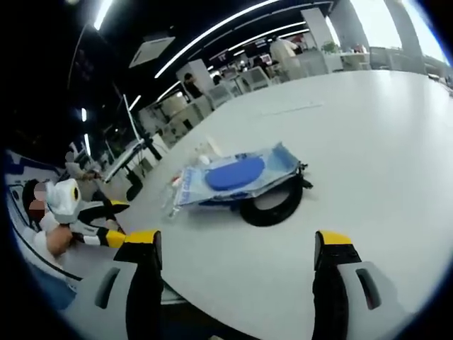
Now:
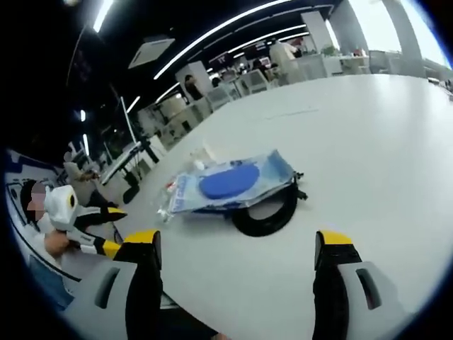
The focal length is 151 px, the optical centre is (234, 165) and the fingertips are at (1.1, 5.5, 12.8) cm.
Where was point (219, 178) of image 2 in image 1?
[224, 171]
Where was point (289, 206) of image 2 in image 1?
[295, 196]
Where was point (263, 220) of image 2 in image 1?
[269, 210]
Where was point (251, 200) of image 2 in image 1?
[258, 190]
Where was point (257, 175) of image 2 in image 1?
[262, 167]
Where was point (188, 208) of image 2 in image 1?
[195, 200]
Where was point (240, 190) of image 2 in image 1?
[246, 181]
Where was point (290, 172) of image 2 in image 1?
[295, 163]
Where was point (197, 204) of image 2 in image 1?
[204, 196]
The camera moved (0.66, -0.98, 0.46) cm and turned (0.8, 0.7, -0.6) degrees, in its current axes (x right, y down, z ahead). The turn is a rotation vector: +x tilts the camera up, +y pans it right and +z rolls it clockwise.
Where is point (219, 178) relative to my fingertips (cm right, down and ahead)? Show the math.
Match in image 1: (224, 171)
Lens distortion: small
Corrected for the turn = (224, 171) rotated by (-0.8, -0.7, 0.6) degrees = (222, 173)
Parallax in y = 173 - 178 = -5 px, too small to triangulate
Depth ~ 27.0 cm
Right of the camera = (x - centre x) * depth / focal length = (219 - 234) * 27.0 / 151 = -2.7 cm
Down from the camera = (y - centre y) * depth / focal length = (178 - 165) * 27.0 / 151 = 2.3 cm
From the fingertips = (right, down, depth) - fingertips = (-2.7, 2.3, 27.0) - (1.1, 5.5, 12.8) = (-3.8, -3.2, 14.2) cm
Between the fingers? no
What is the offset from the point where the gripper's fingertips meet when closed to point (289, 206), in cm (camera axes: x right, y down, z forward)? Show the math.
Match in image 1: (295, 196)
Lens distortion: small
Corrected for the turn = (295, 196) rotated by (-0.8, -0.7, 0.6) degrees = (293, 199)
Parallax in y = 199 - 206 = -7 px, too small to triangulate
Depth ~ 19.5 cm
Right of the camera ~ 7.8 cm
Down from the camera ~ 5.7 cm
From the fingertips = (right, down, depth) - fingertips = (7.8, 5.7, 19.5) - (1.1, 5.5, 12.8) = (6.7, 0.2, 6.7) cm
Between the fingers? no
